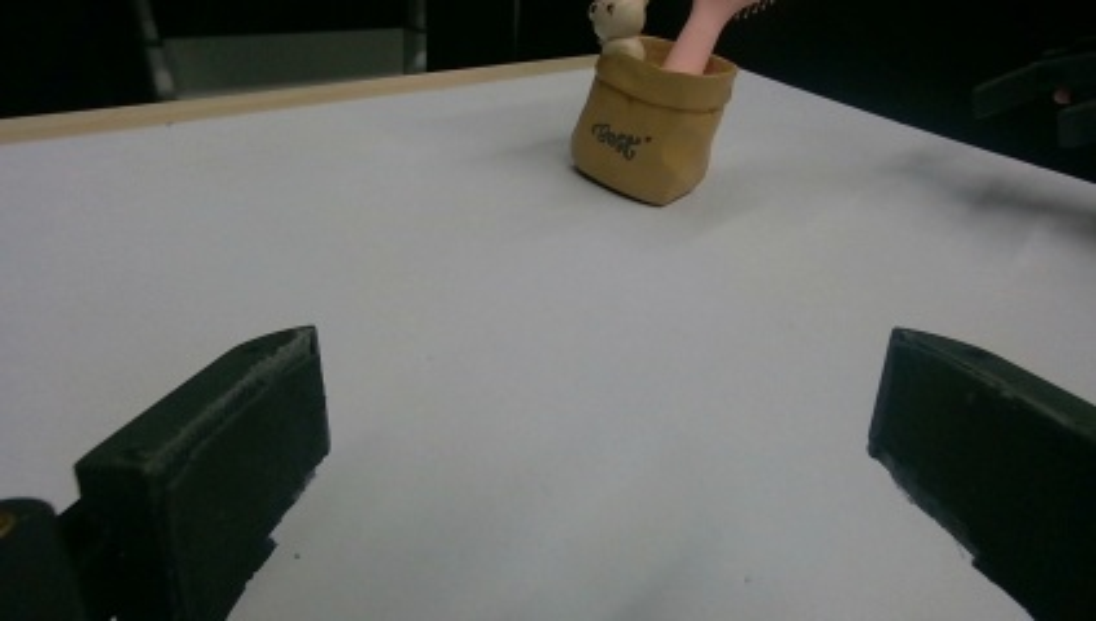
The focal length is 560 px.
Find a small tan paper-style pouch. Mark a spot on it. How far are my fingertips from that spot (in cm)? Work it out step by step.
Where the fingertips would meet: at (598, 342), depth ≈ 11.2 cm
Small tan paper-style pouch: at (652, 112), depth ≈ 30.0 cm
Forward = object depth - fingertip depth = 30.0 - 11.2 = 18.8 cm
Right of the fingertips ≈ 4.7 cm
Down from the fingertips ≈ -11.2 cm
Distance = √(forward² + right² + down²) = √(18.8² + 4.7² + (-11.2)²) = 22.4 cm
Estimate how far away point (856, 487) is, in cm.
18.1
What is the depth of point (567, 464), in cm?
17.2
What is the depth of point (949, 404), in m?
0.07
